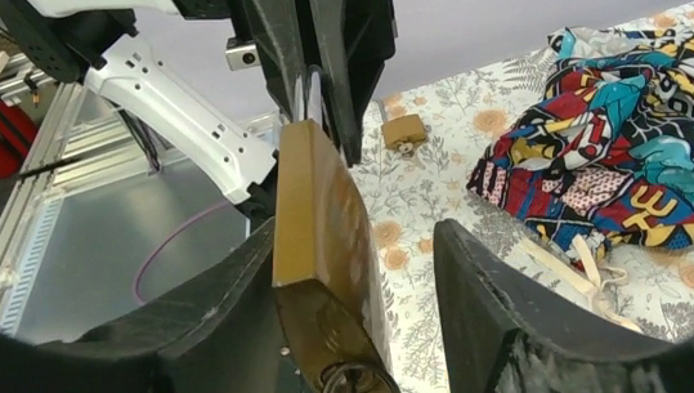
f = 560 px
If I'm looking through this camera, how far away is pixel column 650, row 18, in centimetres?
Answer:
78.2 cm
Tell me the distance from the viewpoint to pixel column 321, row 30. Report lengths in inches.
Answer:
7.5 in
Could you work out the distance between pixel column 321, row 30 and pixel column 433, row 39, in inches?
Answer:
27.6 in
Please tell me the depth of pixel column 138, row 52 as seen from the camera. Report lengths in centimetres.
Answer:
53.1 cm
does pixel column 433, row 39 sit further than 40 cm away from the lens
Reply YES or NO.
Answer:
YES
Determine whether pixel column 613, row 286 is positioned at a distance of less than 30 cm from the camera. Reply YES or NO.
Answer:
NO
